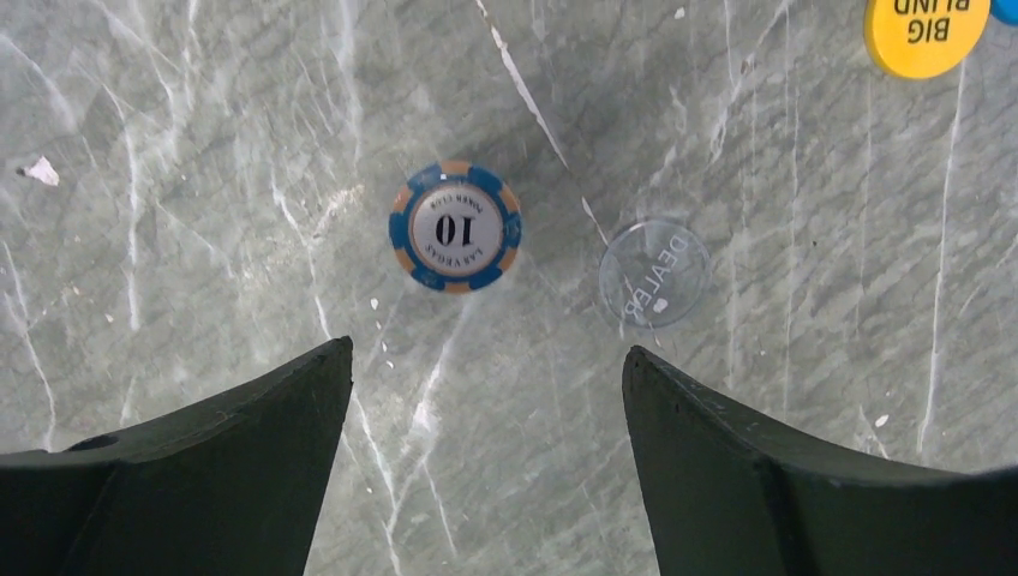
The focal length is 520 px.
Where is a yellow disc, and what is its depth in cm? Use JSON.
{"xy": [923, 33], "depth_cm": 21.2}
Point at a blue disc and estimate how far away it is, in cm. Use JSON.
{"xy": [454, 219], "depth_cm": 15.5}
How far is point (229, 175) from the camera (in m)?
0.208
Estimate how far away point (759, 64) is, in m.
0.214
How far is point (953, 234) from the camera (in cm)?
24.3
